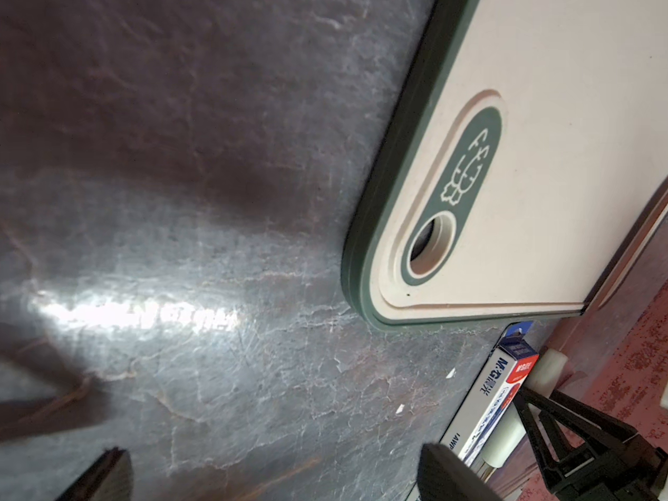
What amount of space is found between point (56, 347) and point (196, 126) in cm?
6.0

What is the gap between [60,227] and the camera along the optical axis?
0.067 metres

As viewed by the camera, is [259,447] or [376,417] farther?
[376,417]

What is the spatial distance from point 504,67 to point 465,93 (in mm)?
19

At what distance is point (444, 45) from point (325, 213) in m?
0.056

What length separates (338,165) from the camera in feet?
0.365

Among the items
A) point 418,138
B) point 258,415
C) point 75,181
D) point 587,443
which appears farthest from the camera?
point 587,443

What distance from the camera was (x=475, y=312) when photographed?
20.3cm

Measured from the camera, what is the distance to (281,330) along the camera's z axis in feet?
0.410

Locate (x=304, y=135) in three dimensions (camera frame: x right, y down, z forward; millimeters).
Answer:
(-9, -30, 99)

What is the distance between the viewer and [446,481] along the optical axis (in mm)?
85

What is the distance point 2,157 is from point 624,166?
315mm

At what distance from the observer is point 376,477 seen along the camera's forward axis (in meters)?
0.246

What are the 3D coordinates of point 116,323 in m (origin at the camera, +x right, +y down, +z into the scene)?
(-0.056, 0.018, 0.083)

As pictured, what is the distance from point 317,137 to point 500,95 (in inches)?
2.86

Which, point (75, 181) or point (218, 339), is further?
point (218, 339)

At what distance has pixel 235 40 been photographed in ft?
0.252

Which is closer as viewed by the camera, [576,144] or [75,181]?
[75,181]

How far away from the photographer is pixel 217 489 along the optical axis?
138mm

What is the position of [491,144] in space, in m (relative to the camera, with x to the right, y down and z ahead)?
(0.056, -0.036, 0.143)

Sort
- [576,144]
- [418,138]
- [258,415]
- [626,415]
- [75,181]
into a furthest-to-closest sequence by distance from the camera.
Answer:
[626,415], [576,144], [258,415], [418,138], [75,181]

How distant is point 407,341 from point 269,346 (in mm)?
90

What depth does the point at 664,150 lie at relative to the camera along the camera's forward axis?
11.75 inches
